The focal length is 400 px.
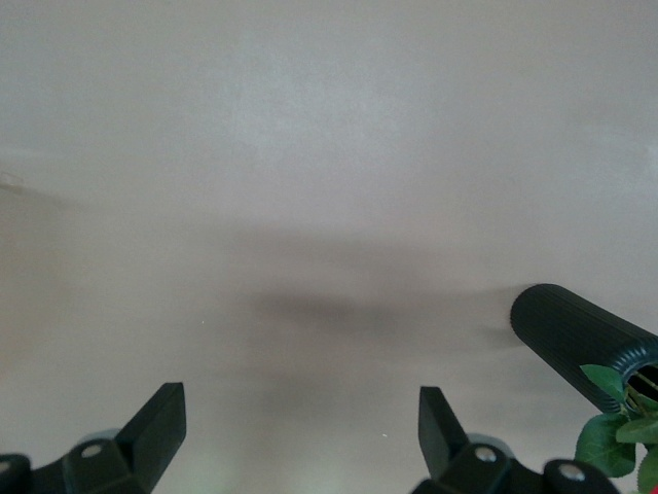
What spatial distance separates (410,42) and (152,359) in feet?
1.787

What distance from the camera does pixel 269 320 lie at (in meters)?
0.554

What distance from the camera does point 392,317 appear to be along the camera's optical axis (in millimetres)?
561

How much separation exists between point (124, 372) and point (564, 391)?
65.1 cm

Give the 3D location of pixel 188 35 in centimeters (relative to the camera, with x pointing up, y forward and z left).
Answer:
(25.7, 47.7, 17.3)

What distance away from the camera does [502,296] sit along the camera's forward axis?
22.13 inches

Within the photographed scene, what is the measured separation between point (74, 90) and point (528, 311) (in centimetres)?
64.4

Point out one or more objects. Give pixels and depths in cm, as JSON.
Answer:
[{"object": "cylinder", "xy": [576, 334], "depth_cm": 43.8}]

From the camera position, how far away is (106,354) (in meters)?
0.555

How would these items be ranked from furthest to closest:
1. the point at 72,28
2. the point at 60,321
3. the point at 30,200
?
the point at 60,321 > the point at 30,200 > the point at 72,28

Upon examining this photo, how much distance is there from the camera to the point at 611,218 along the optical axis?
546 millimetres

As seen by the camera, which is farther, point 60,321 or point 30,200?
point 60,321

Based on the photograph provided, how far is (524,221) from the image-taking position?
21.29 inches

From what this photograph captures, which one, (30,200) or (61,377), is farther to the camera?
(61,377)

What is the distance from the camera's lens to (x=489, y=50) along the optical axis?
49.3 cm

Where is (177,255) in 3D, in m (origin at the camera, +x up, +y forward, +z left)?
(-0.010, 0.530, 0.206)

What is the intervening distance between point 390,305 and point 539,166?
273 millimetres

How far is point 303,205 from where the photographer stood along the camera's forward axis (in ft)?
1.717
